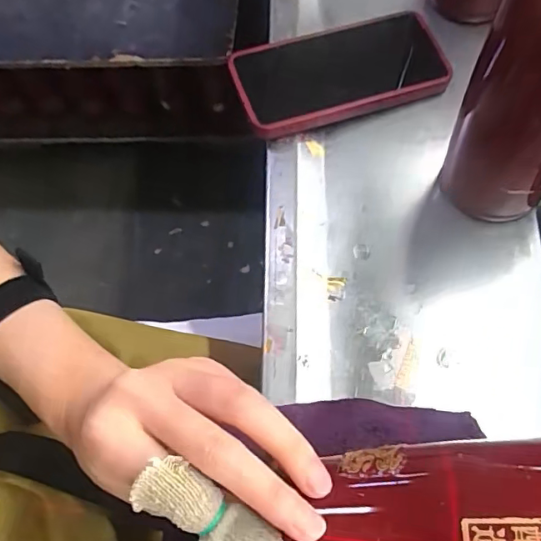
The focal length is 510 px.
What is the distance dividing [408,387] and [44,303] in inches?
9.29

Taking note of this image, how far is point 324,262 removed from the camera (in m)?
0.374

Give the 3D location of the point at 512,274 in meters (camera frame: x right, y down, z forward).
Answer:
(0.173, 0.006, 0.364)

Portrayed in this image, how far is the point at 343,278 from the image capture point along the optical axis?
368mm

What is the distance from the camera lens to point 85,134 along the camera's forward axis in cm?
126.4

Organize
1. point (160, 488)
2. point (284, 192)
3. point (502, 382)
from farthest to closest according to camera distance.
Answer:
point (284, 192) > point (502, 382) > point (160, 488)

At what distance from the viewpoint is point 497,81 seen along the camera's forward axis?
0.341 meters

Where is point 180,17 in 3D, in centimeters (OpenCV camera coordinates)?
(-17.1, -47.4, 109.9)

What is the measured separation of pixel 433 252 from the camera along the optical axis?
14.85 inches

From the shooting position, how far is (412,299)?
35.9 cm

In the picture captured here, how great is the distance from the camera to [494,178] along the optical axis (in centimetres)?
35.2

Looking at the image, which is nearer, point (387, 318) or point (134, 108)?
point (387, 318)

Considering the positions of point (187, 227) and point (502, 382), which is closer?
point (502, 382)

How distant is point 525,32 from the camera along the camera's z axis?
30.1 centimetres

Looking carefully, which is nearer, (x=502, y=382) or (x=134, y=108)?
(x=502, y=382)

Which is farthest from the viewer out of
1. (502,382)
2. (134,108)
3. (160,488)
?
(134,108)

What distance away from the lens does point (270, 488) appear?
7.55 inches

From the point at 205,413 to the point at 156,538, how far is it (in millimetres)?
232

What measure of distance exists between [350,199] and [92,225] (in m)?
0.989

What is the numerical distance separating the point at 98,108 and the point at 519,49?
3.529 ft

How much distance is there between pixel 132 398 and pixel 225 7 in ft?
3.443

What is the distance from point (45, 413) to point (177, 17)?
993mm

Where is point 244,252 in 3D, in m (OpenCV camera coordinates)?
(-0.057, -0.029, 1.203)
